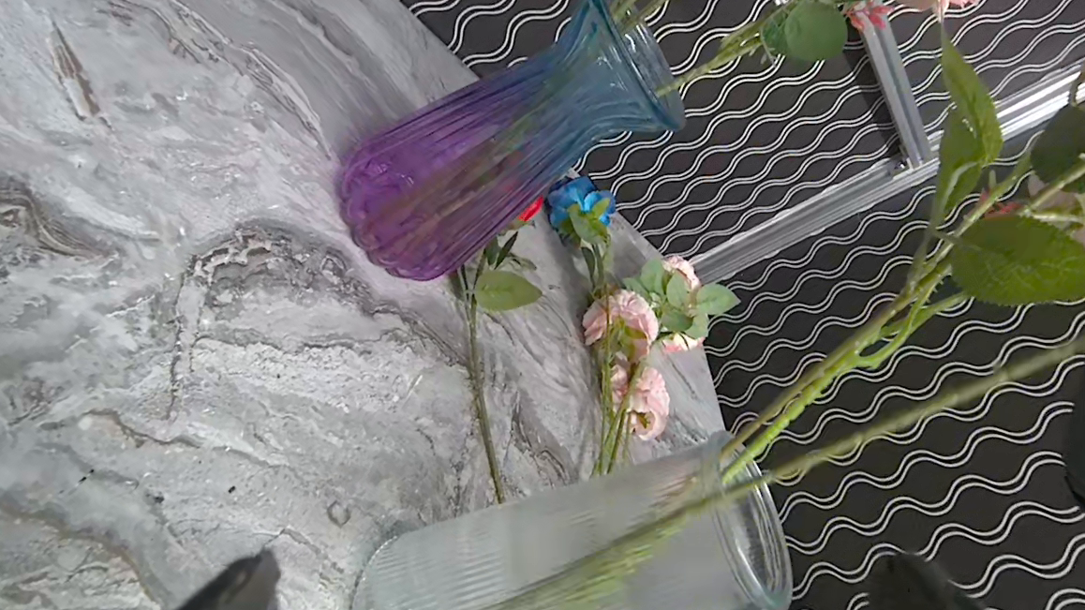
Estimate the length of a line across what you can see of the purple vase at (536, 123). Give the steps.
Real size ≈ 22.9 cm
Opposite edges: (360, 245), (655, 42)
Apparent size = √((655 − 360)² + (245 − 42)²) = 358 px
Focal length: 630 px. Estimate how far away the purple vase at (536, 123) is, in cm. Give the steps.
Depth = focal length × real size ÷ apparent size = 630 × 22.9 ÷ 358 = 40.3 cm
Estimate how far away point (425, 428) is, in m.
0.407
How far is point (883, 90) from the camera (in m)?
0.813
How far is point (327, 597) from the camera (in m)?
0.304
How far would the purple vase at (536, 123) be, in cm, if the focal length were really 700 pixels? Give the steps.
Depth = focal length × real size ÷ apparent size = 700 × 22.9 ÷ 358 = 44.8 cm
